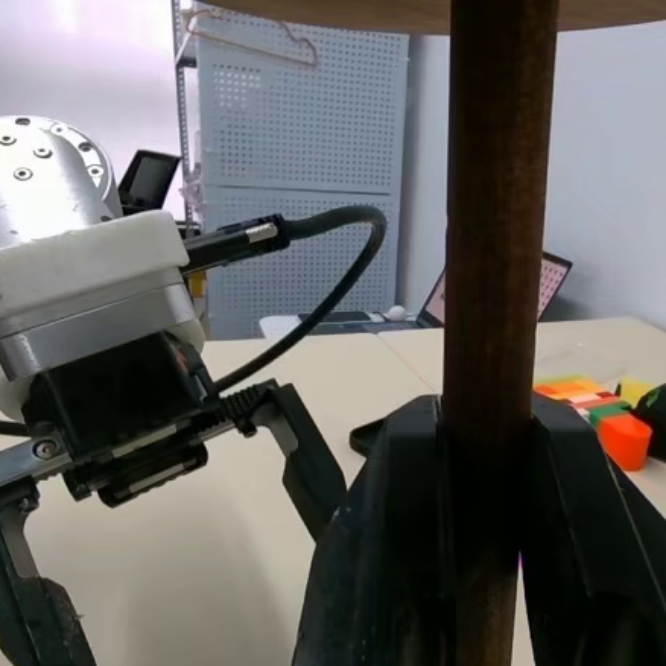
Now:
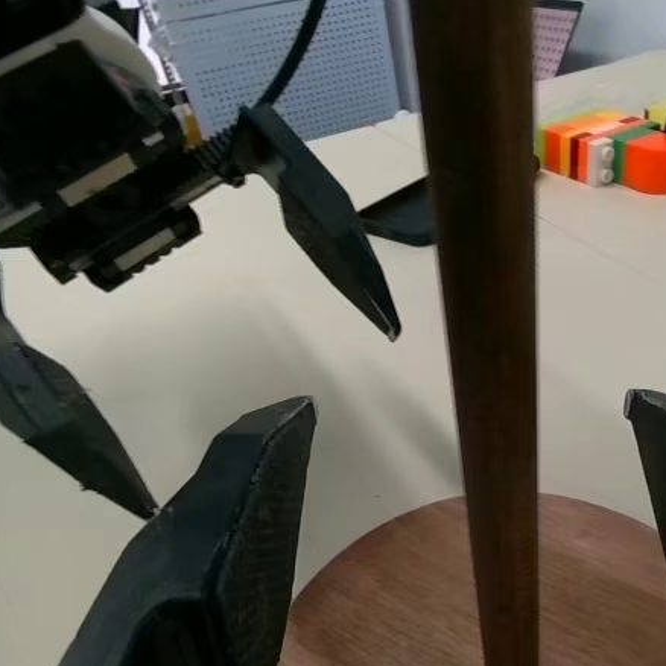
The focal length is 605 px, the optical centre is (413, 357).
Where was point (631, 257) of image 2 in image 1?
hidden
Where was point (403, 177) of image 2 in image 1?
[396, 395]
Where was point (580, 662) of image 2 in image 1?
out of view
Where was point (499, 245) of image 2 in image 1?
moved
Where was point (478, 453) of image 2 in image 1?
on the gripper
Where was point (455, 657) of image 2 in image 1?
out of view
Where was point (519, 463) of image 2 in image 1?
on the gripper
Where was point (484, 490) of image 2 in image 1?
on the gripper
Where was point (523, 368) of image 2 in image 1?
on the gripper
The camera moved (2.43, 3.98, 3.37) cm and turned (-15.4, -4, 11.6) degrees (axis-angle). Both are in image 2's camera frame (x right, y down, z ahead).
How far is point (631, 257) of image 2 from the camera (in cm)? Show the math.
In image 1: hidden, so can't triangulate
Estimated depth ≈ 35.9 cm
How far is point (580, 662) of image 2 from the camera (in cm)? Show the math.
In image 1: out of view, so can't triangulate
Estimated depth ≈ 15.5 cm
